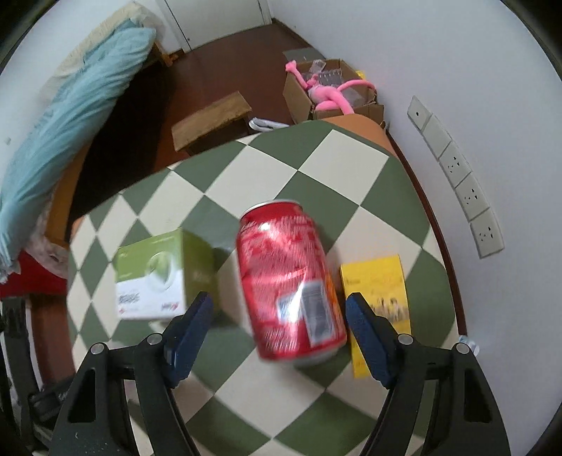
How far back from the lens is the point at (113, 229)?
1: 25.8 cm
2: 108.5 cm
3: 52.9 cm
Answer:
1: 25.8 cm
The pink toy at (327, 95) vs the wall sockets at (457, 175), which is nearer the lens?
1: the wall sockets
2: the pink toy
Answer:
1: the wall sockets
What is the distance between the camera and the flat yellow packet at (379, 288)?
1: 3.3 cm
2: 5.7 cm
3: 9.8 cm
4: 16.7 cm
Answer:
4: 16.7 cm
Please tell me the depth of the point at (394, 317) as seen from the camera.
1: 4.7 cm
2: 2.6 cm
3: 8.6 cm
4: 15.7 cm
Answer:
4: 15.7 cm
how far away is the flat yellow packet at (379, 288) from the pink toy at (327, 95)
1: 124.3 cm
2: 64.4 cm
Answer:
2: 64.4 cm
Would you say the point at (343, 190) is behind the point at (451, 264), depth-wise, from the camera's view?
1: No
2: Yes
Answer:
1: No
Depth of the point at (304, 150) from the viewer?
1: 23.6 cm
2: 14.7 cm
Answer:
1: 23.6 cm
